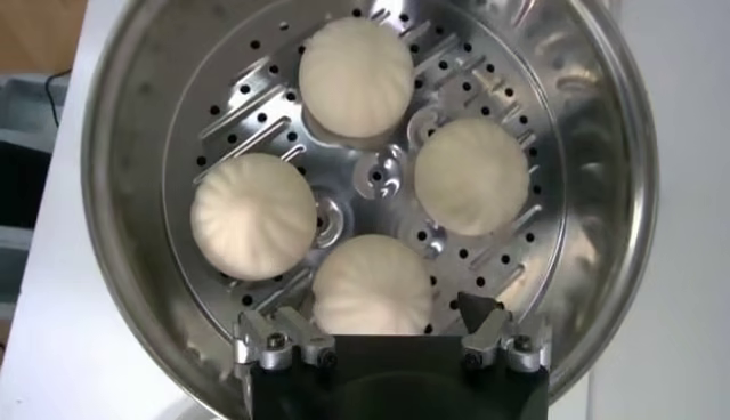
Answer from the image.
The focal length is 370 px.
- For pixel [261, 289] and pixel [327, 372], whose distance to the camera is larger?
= pixel [261, 289]
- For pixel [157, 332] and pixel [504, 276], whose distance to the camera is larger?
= pixel [504, 276]
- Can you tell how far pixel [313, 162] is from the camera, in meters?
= 0.252
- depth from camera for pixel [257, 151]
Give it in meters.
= 0.256
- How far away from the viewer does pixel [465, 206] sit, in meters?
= 0.223
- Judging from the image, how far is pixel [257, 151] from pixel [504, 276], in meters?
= 0.193
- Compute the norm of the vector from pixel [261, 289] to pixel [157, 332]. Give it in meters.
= 0.067
